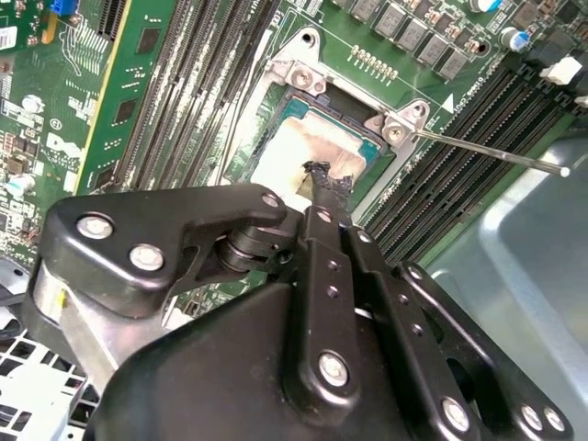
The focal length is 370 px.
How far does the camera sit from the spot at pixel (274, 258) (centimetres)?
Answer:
11 centimetres
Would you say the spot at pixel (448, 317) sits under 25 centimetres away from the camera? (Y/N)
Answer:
Y
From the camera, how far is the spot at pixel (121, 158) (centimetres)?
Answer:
17 centimetres
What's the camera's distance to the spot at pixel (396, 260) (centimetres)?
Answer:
20 centimetres
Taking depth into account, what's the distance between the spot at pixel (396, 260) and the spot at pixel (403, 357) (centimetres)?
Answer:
13 centimetres
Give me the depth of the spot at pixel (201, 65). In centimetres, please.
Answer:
15 centimetres
